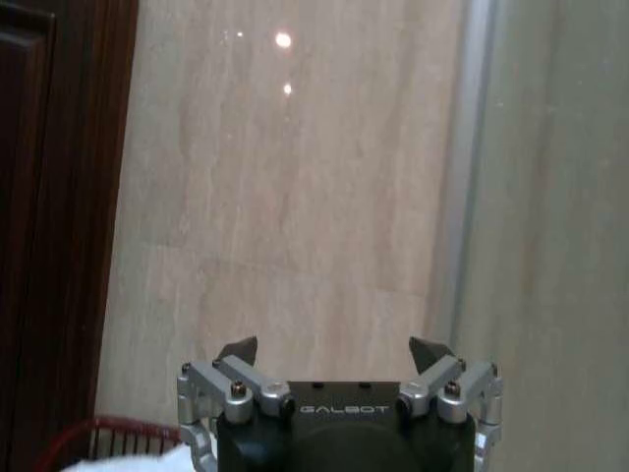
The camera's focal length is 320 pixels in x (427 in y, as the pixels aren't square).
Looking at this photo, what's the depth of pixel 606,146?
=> Close to 21.9 in.
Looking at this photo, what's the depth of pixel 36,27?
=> Close to 22.6 in.
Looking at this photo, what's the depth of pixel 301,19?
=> Close to 20.1 in.
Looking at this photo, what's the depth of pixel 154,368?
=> Close to 19.4 in.
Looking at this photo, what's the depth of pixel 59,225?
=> Close to 22.7 in.
